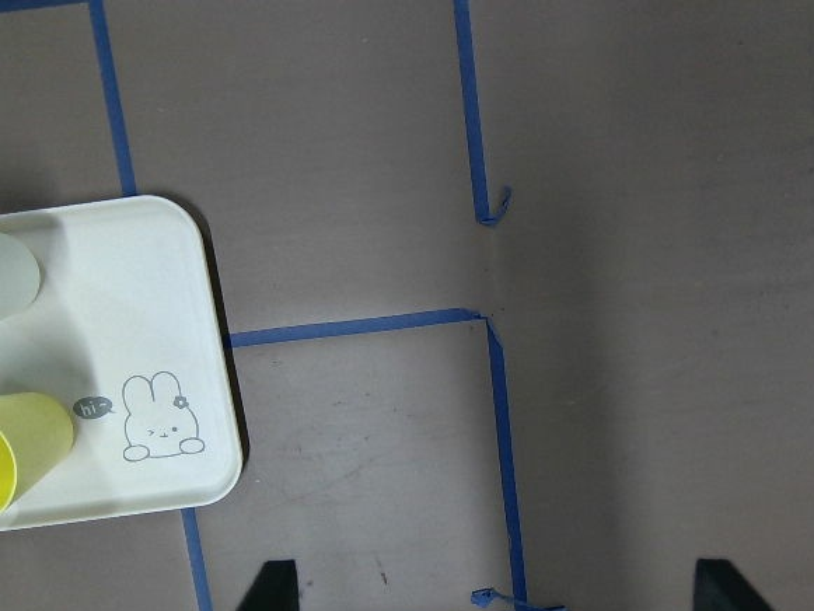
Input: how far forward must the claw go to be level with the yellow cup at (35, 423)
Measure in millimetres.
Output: 262
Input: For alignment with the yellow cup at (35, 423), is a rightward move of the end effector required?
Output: No.
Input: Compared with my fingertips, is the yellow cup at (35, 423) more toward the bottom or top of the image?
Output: Top.
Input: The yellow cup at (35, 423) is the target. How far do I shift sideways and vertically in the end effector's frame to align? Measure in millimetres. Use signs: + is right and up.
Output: [-288, -28]
